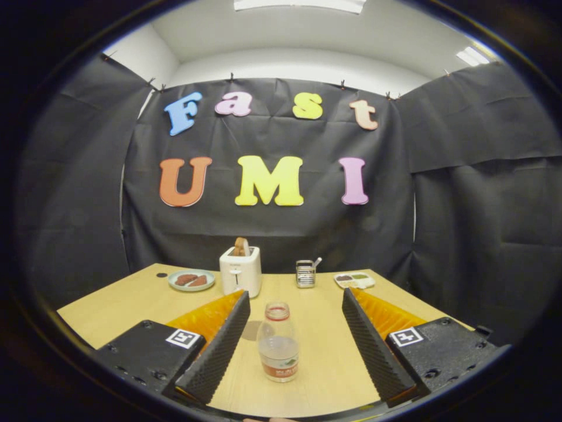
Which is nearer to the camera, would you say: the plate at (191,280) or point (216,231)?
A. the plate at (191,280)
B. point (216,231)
A. the plate at (191,280)
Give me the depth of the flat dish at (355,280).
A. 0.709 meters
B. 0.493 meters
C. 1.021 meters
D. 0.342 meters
A. 0.709 meters
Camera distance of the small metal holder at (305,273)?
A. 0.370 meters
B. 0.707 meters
B. 0.707 meters
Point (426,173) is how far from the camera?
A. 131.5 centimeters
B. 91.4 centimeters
B. 91.4 centimeters
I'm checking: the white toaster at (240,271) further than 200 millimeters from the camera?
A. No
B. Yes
B. Yes
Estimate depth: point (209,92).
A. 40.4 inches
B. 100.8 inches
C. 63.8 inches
A. 40.4 inches
